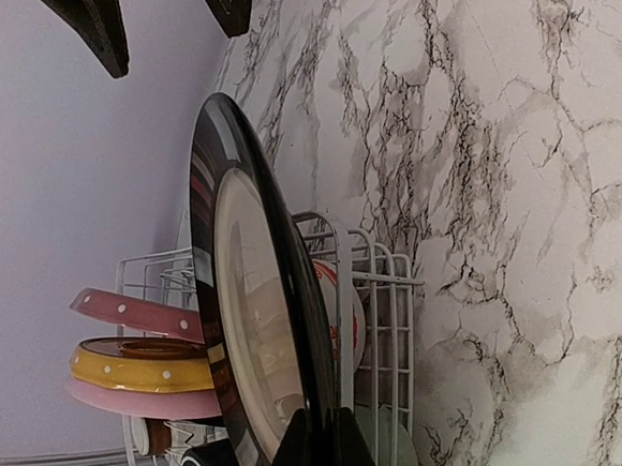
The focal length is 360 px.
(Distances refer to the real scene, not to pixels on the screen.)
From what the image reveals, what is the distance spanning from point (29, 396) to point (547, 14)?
86.6 centimetres

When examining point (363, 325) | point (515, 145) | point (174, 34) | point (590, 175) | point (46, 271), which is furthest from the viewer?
point (174, 34)

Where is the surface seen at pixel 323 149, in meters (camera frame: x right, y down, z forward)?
(0.012, -0.081, 0.347)

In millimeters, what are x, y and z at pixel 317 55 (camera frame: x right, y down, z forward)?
(7, -198, 370)

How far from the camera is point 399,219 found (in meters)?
0.28

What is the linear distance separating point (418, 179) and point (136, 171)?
1.497 feet

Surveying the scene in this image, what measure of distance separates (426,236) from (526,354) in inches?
4.39

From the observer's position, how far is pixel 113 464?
1.899 feet

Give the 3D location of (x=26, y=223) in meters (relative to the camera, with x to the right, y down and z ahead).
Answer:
(-0.432, -0.015, 0.433)

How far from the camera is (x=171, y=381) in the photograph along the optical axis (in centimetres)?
26.1

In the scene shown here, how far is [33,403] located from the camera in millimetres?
478

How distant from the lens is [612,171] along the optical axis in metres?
0.16

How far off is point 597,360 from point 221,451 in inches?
11.89

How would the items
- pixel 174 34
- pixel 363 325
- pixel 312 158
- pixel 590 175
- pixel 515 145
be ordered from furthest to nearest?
1. pixel 174 34
2. pixel 312 158
3. pixel 363 325
4. pixel 515 145
5. pixel 590 175

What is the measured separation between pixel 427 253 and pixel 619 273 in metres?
0.14

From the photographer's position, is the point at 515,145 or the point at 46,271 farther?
the point at 46,271

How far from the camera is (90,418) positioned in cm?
55.8

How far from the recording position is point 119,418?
602 mm

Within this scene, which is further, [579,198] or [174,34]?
[174,34]

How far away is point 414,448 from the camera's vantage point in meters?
0.22

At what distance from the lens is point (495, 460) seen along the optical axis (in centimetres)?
19.2

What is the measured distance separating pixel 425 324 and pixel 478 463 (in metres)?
0.11

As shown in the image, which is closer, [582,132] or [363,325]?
[582,132]
